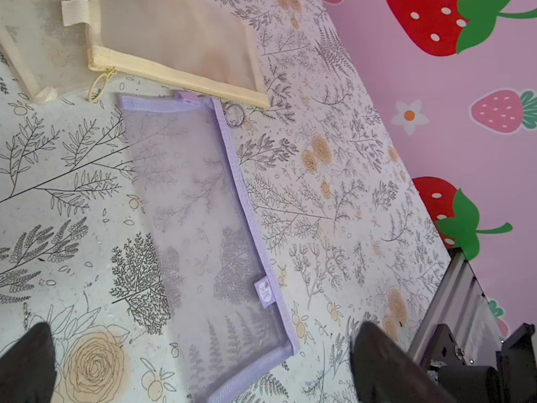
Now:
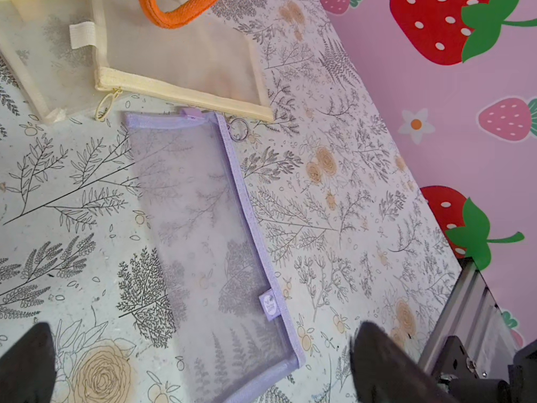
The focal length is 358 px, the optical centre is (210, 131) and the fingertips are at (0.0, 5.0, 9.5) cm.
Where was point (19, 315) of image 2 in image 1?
[8, 300]
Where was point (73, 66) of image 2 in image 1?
[65, 44]
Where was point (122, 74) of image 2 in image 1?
[117, 54]
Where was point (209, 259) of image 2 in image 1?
[204, 245]
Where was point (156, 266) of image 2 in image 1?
[150, 251]
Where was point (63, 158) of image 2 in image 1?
[55, 139]
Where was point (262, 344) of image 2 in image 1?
[257, 331]
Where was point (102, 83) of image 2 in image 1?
[96, 63]
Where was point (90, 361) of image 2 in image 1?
[83, 348]
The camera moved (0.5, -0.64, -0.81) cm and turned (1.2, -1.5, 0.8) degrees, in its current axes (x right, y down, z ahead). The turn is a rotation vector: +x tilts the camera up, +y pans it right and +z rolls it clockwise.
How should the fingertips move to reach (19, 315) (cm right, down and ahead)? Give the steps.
In image 1: (8, 300)
Lens distortion: small
With the camera's turn undone = (8, 300) rotated by (-1.2, 1.5, -0.8) degrees = (21, 310)
Disparity in y = 310 - 315 = -5 px, too small to triangulate
Depth by eye ≈ 20.9 cm
Right of the camera ≈ -11.1 cm
Down from the camera ≈ 10.0 cm
Offset = (right, down, depth) - fingertips = (-11.1, 10.0, 20.9) - (0.0, 5.0, 9.5) = (-11.1, 5.0, 11.4) cm
Would the fingertips close on that exact spot? no
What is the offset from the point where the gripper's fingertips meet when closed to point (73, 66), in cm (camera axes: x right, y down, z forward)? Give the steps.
In image 1: (65, 44)
Lens distortion: small, but non-square pixels can throw off triangulation
Depth by eye ≈ 30.0 cm
Right of the camera ≈ -11.5 cm
Down from the camera ≈ -5.1 cm
Offset = (right, down, depth) - fingertips = (-11.5, -5.1, 30.0) - (0.0, 5.0, 9.5) = (-11.5, -10.1, 20.5) cm
Would the fingertips close on that exact spot? no
